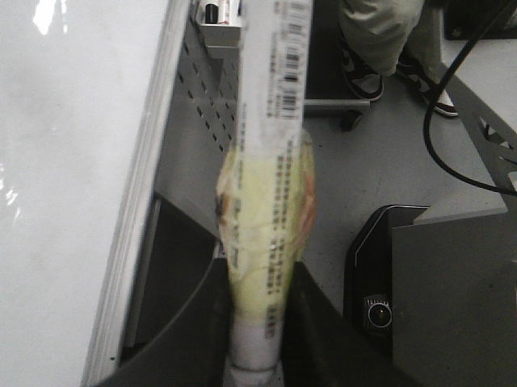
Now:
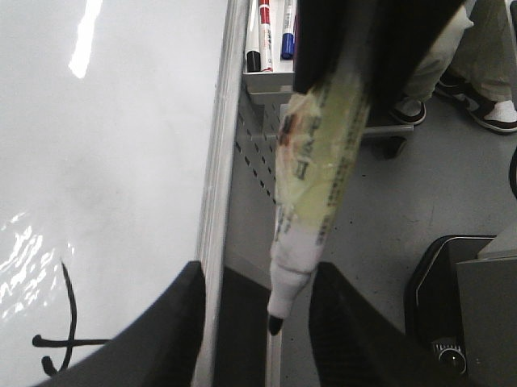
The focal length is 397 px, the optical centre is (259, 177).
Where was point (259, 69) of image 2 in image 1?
[216, 22]
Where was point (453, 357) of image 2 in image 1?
[381, 310]
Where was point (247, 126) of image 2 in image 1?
[202, 78]
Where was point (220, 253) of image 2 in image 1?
[155, 172]
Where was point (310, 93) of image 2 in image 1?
moved
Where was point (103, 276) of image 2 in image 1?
[41, 175]
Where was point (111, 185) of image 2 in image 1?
[53, 97]
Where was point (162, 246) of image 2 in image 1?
[100, 158]
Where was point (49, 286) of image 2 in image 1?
out of view
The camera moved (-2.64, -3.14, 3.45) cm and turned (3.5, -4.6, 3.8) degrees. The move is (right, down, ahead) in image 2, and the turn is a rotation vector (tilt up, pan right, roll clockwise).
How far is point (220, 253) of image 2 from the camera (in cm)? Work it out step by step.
Same point in image 1: (155, 172)
Lens distortion: small
Corrected for the turn = (155, 172) rotated by (-3.5, 4.6, -3.8) degrees = (189, 202)
Parallax in y = 202 - 253 = -51 px
Pixels from centre = 202 - 177 = 25 px
Depth = (focal length * move down - pixels from centre * move ahead) / parallax = (397 * (-3.14) - 25 * 3.45) / (-51) = (-1246.58 - 86.25) / (-51) = -1332.83 / (-51) = 26.1 cm
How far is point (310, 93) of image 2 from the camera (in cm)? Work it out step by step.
Same point in image 1: it moved, so can't triangulate
Depth ≈ 10.9 cm
